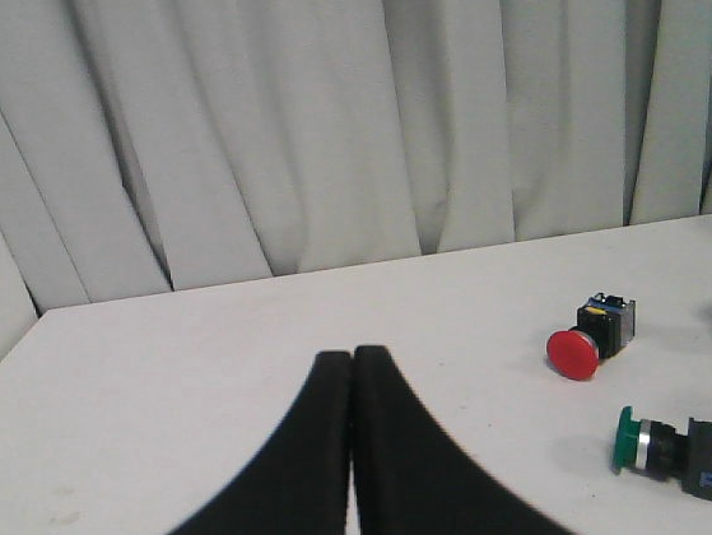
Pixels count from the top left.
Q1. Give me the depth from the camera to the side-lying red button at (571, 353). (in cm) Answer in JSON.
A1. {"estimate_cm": 45.1}

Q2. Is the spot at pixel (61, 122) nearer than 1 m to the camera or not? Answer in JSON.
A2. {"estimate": true}

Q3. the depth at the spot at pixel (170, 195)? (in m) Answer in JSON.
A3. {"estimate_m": 0.630}

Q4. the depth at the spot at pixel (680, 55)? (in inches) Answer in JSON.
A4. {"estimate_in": 22.8}

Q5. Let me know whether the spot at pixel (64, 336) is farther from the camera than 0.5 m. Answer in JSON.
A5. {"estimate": true}

